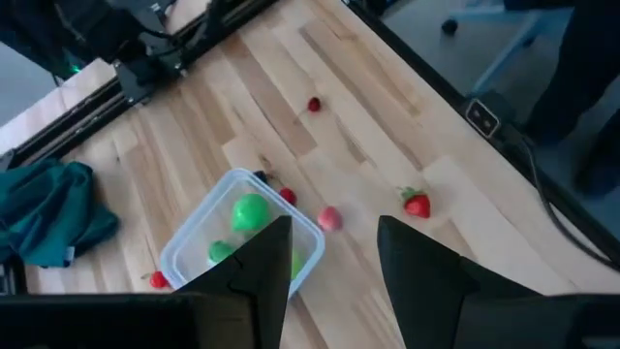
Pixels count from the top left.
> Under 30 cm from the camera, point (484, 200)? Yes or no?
No
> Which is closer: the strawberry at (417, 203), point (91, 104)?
The nearer one is the strawberry at (417, 203).
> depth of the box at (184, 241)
The camera is 47.6 cm from the box at (184, 241).
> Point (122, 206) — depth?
I'd say 52.8 cm.
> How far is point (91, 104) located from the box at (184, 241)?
Straight line: 36.2 cm.
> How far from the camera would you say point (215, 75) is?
57.3 cm, roughly.
